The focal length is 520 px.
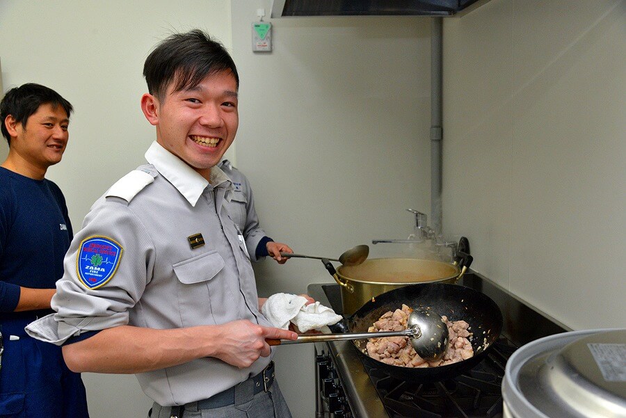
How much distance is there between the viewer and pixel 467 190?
192 cm

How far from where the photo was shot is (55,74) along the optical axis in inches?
85.7

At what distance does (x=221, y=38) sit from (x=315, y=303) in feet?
4.68

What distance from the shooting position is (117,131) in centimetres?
224

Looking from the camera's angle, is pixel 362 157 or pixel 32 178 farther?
pixel 362 157

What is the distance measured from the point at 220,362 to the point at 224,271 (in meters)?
0.18

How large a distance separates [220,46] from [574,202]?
0.87 meters

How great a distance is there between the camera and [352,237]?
2316mm

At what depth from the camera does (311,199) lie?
2295 mm

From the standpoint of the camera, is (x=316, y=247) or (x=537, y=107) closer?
(x=537, y=107)

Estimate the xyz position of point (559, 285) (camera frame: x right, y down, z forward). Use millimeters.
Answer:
(616, 191, 1297)

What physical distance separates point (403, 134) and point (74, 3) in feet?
4.89

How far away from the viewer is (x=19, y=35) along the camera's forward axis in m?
2.16

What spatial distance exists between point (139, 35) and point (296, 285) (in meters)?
1.27

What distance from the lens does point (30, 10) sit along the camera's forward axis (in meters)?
2.15

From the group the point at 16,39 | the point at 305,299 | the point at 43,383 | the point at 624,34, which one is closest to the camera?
the point at 624,34

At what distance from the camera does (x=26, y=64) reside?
2170 millimetres

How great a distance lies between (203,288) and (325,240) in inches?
52.7

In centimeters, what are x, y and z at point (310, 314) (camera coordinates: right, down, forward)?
(-1, 25, 123)

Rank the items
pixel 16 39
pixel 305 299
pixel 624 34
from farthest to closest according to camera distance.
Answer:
1. pixel 16 39
2. pixel 305 299
3. pixel 624 34

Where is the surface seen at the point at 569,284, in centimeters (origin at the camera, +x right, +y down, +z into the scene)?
(62, 18, 125)

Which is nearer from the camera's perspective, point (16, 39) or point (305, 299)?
point (305, 299)

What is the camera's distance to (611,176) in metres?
1.07
